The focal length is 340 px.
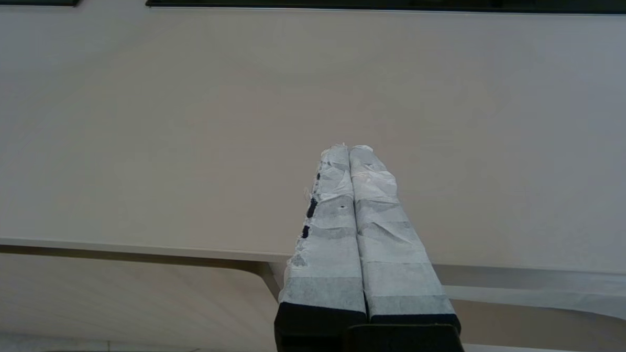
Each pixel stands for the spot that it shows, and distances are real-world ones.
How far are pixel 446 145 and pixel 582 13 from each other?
0.24 metres

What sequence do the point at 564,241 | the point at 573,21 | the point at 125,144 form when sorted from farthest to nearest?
the point at 573,21 → the point at 125,144 → the point at 564,241

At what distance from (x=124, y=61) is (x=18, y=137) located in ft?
0.38

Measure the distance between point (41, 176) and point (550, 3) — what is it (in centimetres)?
52.0

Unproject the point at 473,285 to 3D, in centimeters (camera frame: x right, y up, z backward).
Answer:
(10.8, -7.4, -22.6)

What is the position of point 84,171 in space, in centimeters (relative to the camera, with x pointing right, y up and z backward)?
(-18.7, 0.4, -28.0)

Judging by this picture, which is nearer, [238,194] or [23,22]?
[238,194]

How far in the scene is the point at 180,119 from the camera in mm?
305

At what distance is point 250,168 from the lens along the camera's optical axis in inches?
10.73

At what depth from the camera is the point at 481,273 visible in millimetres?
224

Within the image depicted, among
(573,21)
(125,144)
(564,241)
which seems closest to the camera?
(564,241)

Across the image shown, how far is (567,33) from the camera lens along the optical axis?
33.9 cm

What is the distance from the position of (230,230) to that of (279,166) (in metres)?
0.06

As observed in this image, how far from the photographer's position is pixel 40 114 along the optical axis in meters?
0.32

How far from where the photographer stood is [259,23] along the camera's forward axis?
0.37 meters

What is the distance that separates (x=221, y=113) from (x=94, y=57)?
6.56 inches

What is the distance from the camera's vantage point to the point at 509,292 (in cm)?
22.8

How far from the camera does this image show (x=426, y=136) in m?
0.28

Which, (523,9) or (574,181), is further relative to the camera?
(523,9)

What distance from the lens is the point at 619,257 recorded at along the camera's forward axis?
221 millimetres

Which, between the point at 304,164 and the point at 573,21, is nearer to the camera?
the point at 304,164

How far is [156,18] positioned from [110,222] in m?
0.25

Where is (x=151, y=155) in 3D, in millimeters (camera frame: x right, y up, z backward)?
(-134, 17, -285)
